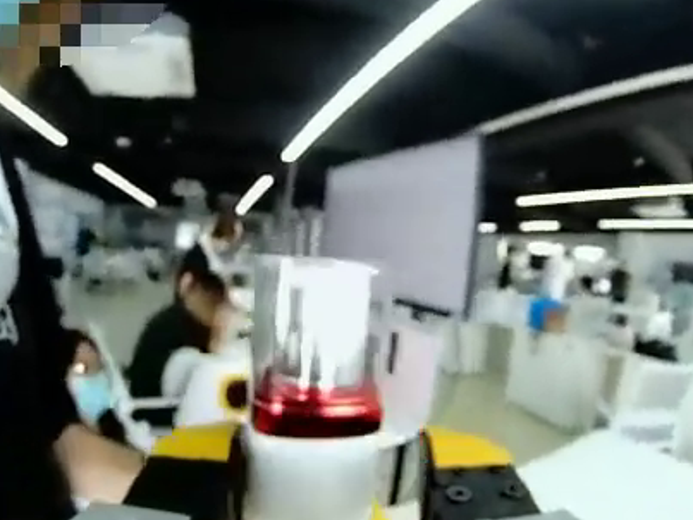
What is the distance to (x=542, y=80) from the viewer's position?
2.463 m

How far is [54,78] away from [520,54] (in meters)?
4.035

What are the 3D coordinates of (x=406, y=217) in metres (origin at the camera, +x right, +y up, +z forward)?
(0.135, 0.094, 0.808)

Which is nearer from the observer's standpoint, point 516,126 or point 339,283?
point 339,283

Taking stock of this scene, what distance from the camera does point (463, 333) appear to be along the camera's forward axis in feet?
11.945

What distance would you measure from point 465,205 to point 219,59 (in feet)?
8.675

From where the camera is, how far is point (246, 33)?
7.089ft

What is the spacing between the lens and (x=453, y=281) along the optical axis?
66.1cm

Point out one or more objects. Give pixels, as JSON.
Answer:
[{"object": "clear cap", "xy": [317, 321]}, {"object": "red band", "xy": [317, 407]}]

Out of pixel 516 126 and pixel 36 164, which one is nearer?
pixel 516 126

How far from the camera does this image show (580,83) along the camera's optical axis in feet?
7.647

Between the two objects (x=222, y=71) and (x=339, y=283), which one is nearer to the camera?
(x=339, y=283)

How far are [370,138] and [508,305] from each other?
7.880 feet

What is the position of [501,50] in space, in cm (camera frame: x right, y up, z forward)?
(116.5, 154.6, 221.9)

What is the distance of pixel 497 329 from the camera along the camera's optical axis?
11.308 feet

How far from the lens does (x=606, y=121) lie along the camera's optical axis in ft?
8.789

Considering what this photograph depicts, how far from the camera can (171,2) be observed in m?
1.710

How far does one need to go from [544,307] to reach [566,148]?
1.977 m
